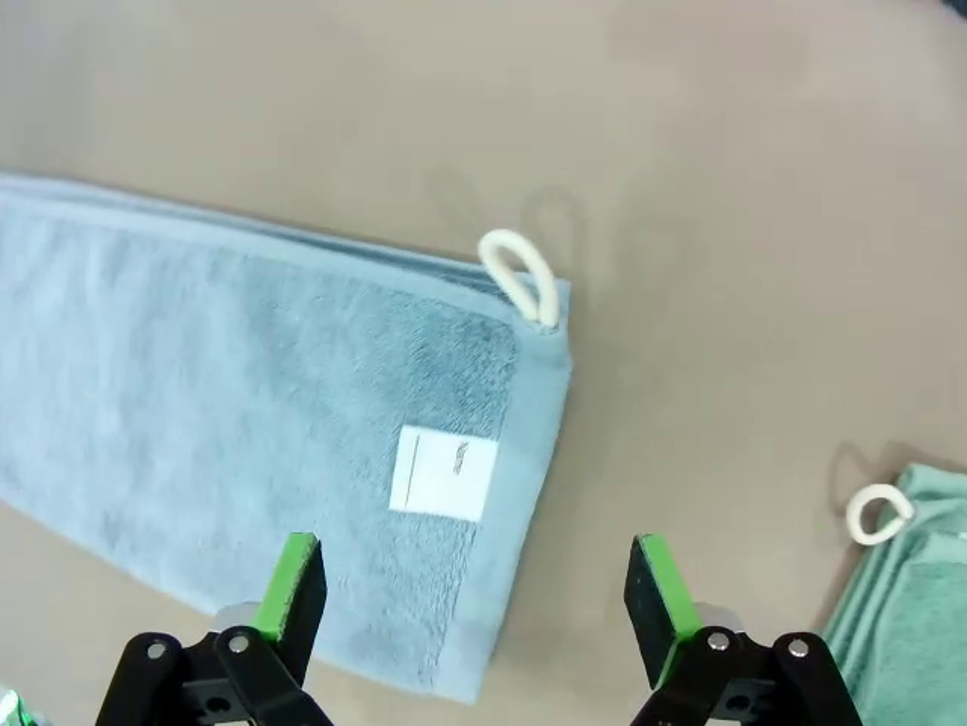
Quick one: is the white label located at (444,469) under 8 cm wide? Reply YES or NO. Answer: YES
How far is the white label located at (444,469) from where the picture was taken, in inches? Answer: The depth of the white label located at (444,469) is 8 in.
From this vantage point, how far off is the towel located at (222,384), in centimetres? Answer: The towel located at (222,384) sits 20 cm from the camera.
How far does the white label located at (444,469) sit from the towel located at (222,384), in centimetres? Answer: In the real scene, the towel located at (222,384) and the white label located at (444,469) are separated by 9 cm, point to point.
